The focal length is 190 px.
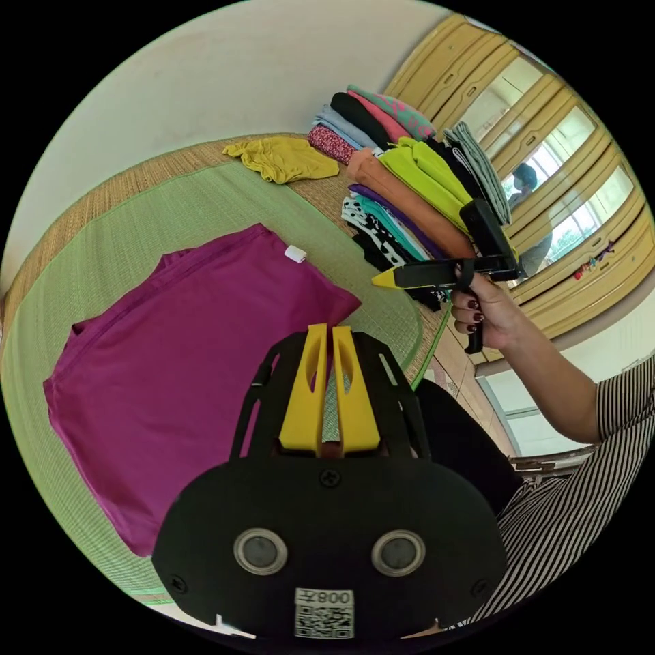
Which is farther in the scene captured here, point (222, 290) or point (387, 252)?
point (387, 252)

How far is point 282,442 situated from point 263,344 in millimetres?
194

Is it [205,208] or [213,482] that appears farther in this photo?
[205,208]

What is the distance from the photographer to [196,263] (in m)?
0.247

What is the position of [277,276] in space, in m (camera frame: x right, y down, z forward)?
(-0.083, -0.091, 0.292)

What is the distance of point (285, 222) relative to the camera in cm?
35.7

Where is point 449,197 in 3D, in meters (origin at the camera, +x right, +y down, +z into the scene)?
(0.245, -0.278, 0.287)

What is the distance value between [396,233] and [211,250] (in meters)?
0.372

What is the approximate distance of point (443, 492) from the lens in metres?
0.040

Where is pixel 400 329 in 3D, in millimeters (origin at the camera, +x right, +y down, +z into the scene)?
(138, -10, 361)

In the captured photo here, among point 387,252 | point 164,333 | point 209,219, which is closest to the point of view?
point 164,333

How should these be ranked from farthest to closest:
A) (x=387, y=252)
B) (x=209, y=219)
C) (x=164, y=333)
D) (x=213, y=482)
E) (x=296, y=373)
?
(x=387, y=252)
(x=209, y=219)
(x=164, y=333)
(x=296, y=373)
(x=213, y=482)

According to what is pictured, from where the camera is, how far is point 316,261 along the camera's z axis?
0.347 meters

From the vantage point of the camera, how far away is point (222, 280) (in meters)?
0.256

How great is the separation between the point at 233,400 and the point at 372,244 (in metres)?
0.405

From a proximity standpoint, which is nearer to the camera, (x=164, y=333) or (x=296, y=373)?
(x=296, y=373)

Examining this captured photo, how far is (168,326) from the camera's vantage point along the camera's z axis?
200 millimetres

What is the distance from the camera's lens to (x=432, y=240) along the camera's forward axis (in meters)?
0.352

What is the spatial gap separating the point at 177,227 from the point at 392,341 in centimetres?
45.2

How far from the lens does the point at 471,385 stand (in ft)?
4.025

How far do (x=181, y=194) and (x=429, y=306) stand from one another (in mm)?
626

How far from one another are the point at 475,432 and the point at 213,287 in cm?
51.1

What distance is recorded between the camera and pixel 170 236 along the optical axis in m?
0.241
